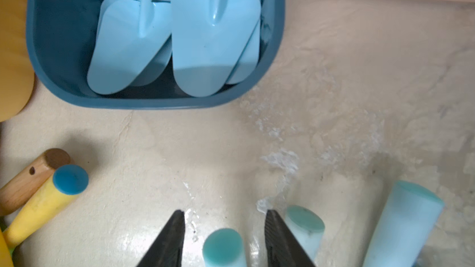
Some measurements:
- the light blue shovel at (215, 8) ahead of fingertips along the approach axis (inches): 4
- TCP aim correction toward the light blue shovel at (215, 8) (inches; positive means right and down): (0, -4)
